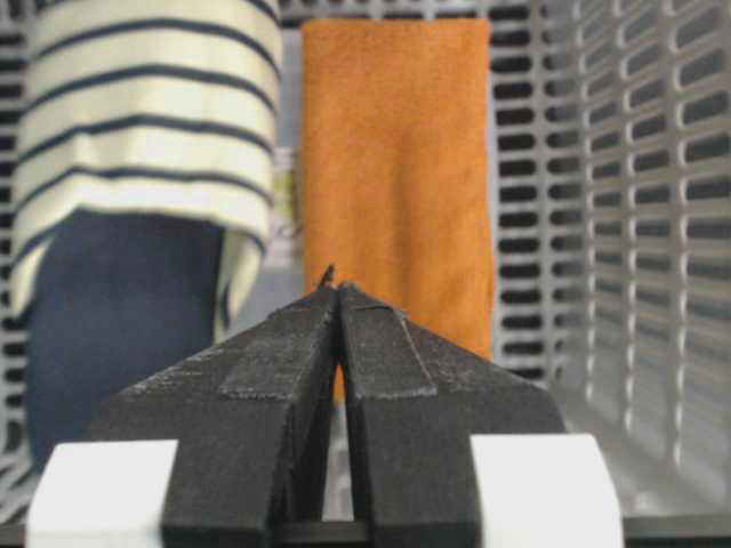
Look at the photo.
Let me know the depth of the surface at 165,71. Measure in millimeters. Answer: 262 millimeters
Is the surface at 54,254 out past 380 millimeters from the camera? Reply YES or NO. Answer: NO
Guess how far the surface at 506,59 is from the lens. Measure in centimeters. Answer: 31.5 centimeters
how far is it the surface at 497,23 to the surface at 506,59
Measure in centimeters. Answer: 1.6 centimeters
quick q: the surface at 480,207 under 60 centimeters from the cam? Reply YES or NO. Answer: YES
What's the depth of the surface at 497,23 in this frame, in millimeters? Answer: 315 millimeters
